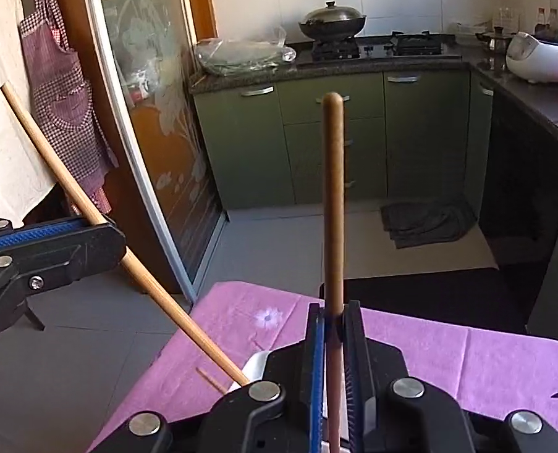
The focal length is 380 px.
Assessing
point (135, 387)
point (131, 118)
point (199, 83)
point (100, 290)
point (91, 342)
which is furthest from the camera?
point (100, 290)

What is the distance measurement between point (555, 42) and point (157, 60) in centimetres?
156.5

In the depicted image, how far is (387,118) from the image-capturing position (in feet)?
5.422

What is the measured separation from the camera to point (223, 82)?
1.664 meters

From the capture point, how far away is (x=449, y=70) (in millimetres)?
1462

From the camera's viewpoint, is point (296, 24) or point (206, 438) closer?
point (206, 438)

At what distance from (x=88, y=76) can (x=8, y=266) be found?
1285mm

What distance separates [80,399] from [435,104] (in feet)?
6.604

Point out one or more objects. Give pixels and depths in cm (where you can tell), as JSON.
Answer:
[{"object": "pink floral tablecloth", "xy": [486, 374], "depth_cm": 41.2}, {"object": "slightly darker chopstick", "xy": [334, 201]}]

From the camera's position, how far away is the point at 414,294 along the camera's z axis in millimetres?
1466

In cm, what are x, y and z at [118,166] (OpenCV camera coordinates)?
(-60.2, -22.0, 131.8)

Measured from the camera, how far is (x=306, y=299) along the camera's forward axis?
0.593 m

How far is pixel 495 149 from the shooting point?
1297 millimetres

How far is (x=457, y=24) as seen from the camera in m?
1.770

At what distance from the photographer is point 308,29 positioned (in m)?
1.650

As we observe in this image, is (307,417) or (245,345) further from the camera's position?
(245,345)

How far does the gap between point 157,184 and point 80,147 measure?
354mm

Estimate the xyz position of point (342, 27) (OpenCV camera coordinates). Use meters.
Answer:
(0.275, -0.935, 1.595)
